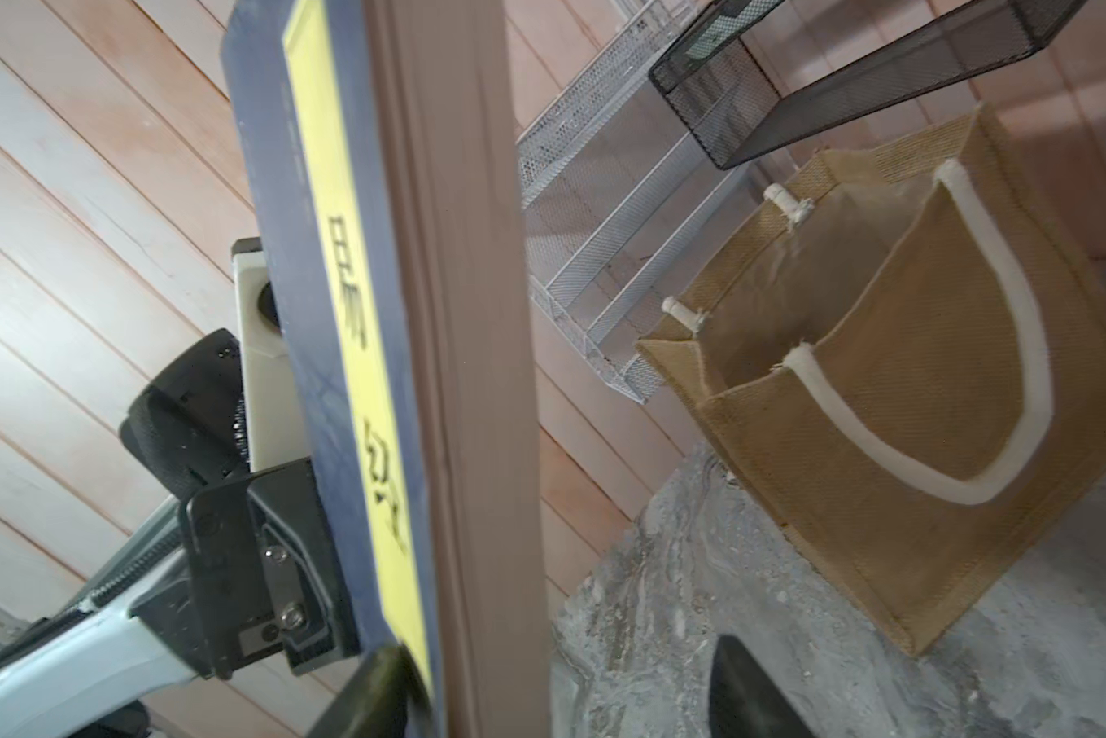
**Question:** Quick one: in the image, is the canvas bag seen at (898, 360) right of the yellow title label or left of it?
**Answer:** right

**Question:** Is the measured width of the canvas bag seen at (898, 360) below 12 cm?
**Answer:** no

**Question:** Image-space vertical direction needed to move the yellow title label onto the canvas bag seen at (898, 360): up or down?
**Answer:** down

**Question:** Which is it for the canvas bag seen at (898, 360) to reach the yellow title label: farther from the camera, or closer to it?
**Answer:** closer

